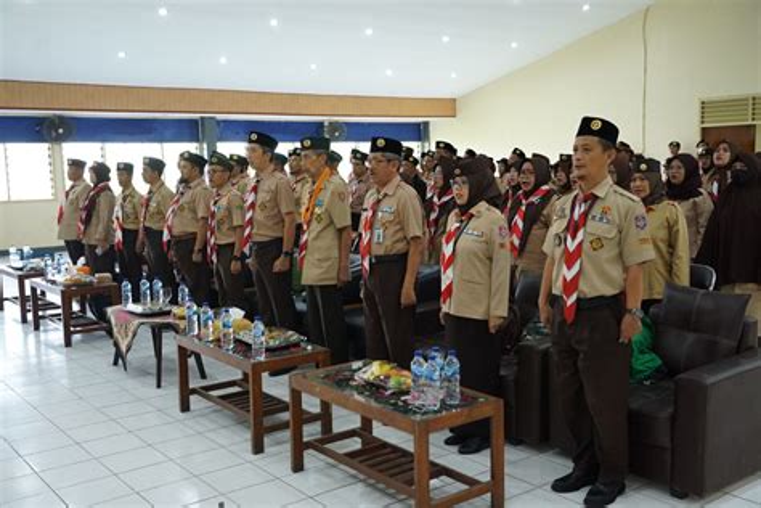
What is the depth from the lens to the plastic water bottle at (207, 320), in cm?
460.4
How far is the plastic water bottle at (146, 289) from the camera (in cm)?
573.2
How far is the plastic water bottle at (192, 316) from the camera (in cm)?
465.2
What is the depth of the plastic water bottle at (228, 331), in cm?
435.2
